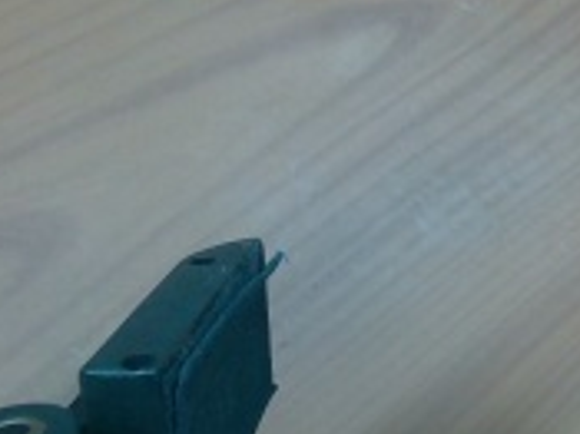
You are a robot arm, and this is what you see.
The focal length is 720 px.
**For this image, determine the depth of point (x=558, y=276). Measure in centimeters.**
approx. 14.9 cm

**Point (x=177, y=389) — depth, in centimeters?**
approx. 7.1 cm

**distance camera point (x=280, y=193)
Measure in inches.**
approx. 6.4 in

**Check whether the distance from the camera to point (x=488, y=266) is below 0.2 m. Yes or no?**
yes

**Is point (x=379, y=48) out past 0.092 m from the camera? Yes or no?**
yes

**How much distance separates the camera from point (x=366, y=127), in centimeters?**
approx. 16.9 cm

